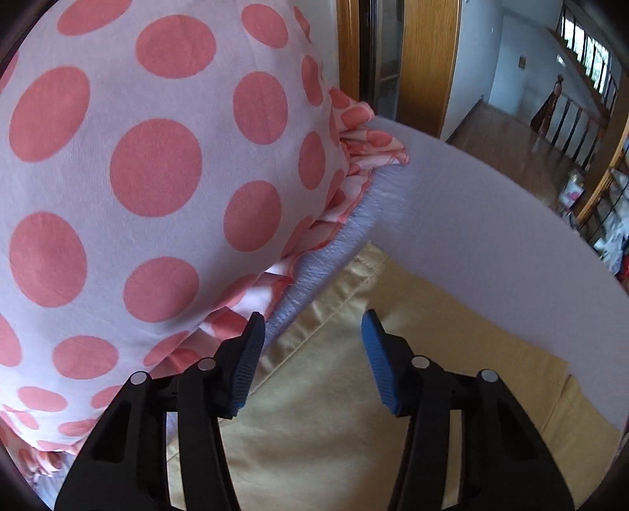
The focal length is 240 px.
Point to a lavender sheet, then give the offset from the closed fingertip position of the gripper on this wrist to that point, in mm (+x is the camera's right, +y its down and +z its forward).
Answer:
(491, 236), offset (127, -50, 10)

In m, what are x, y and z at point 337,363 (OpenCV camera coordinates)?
(0.011, 0.049, 0.102)

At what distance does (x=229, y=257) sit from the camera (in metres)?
0.078

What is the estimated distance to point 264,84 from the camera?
6.1 centimetres

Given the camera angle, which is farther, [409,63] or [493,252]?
[409,63]

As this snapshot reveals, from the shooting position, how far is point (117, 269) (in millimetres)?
49

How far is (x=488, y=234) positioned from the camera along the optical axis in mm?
140

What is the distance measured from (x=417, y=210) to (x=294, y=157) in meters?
0.106

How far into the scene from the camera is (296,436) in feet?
0.273

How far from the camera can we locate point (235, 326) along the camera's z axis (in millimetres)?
109

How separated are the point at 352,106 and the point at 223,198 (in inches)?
5.97

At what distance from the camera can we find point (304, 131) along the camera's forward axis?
0.084m

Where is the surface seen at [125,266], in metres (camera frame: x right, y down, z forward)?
(-0.050, 0.003, 0.050)

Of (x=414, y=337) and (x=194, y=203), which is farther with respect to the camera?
(x=414, y=337)

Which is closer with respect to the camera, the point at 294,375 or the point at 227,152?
the point at 227,152

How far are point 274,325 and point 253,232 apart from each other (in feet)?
0.176

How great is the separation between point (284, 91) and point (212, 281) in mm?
69

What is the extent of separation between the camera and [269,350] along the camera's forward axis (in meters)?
0.107
